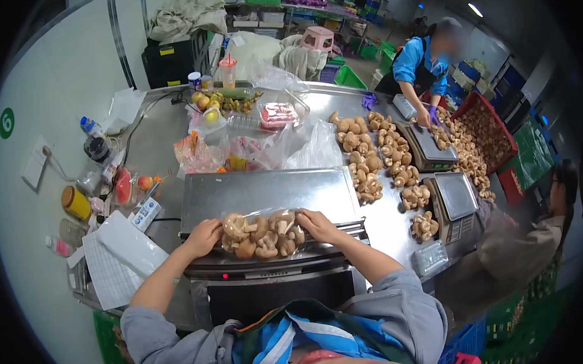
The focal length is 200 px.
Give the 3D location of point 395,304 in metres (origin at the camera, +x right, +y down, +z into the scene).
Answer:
(0.165, 0.200, 0.241)

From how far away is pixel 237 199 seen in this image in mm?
493

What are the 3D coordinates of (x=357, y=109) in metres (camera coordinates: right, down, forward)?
(0.385, -0.421, 1.055)

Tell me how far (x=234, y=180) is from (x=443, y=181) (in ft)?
3.041

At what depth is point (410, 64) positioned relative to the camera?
34.31 inches

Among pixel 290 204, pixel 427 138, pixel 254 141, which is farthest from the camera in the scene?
pixel 427 138

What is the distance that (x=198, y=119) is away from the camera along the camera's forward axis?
0.793 metres

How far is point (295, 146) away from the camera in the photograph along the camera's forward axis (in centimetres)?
87.4

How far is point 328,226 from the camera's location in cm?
41.7

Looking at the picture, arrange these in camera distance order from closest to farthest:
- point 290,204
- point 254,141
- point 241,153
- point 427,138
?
point 290,204, point 241,153, point 254,141, point 427,138

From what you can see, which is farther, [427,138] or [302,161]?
[427,138]

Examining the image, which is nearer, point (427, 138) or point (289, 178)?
point (289, 178)

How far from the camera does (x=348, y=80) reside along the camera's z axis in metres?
2.569

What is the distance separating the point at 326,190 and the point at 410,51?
3.495 feet

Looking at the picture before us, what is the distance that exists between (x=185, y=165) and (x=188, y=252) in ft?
1.296

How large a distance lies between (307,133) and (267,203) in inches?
19.50

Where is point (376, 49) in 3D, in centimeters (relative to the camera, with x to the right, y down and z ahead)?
(239.0, -370.6, 427.1)

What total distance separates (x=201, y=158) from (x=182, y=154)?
0.080 meters

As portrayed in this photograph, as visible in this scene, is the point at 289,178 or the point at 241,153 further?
the point at 241,153

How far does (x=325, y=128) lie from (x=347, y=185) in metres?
0.353

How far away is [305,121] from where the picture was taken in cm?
88.3

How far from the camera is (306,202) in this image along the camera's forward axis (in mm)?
517

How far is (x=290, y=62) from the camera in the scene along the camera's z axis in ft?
5.588
